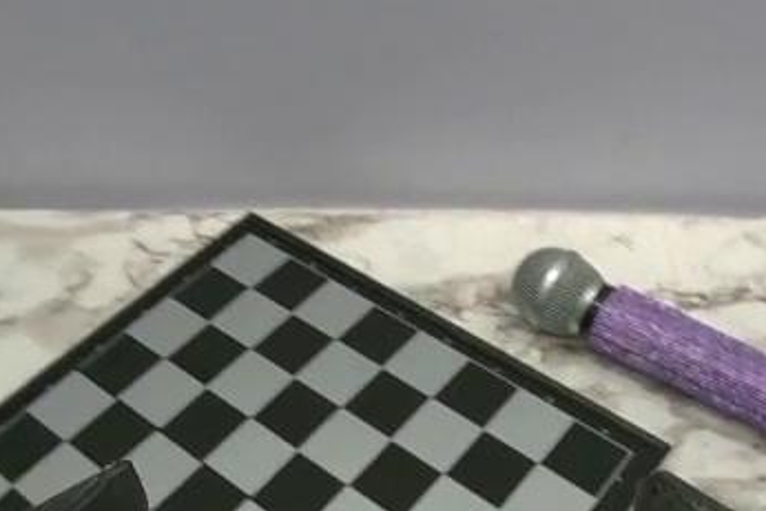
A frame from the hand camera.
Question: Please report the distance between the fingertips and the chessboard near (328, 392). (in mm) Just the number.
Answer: 345

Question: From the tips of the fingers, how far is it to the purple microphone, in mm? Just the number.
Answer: 368

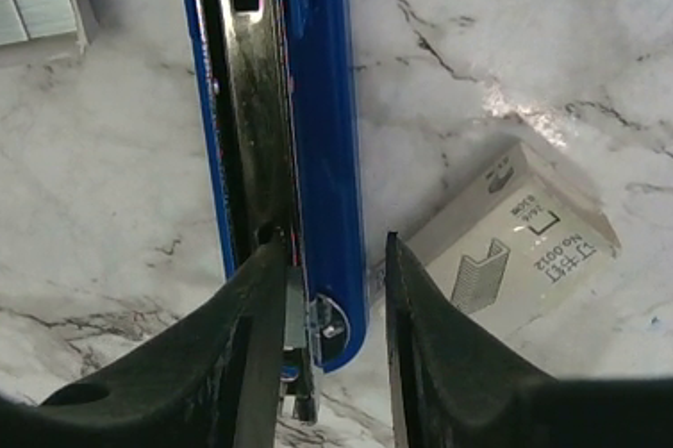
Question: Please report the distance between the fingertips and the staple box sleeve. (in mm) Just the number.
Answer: 43

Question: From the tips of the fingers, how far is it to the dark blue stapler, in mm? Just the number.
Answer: 54

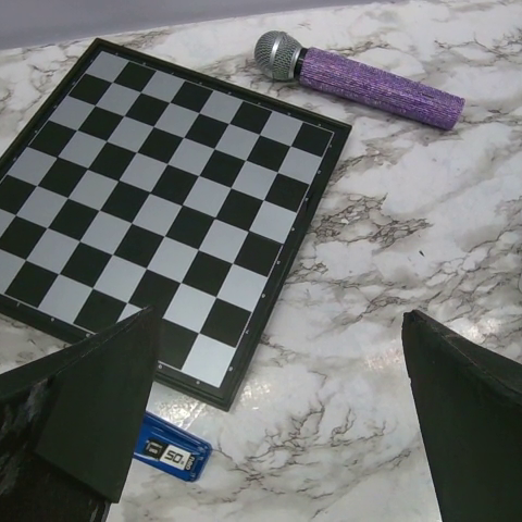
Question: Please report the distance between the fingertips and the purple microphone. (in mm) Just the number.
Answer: 396

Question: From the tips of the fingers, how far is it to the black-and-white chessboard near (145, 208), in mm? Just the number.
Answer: 313

